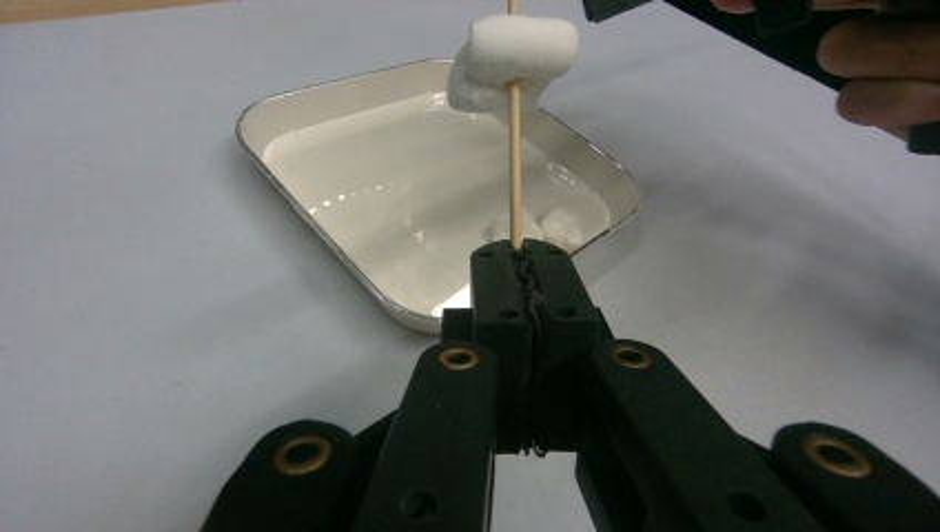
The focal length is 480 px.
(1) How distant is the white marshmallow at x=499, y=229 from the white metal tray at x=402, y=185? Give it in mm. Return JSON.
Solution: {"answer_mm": 51}
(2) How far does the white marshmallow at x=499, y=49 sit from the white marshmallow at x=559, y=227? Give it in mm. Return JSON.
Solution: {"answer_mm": 104}
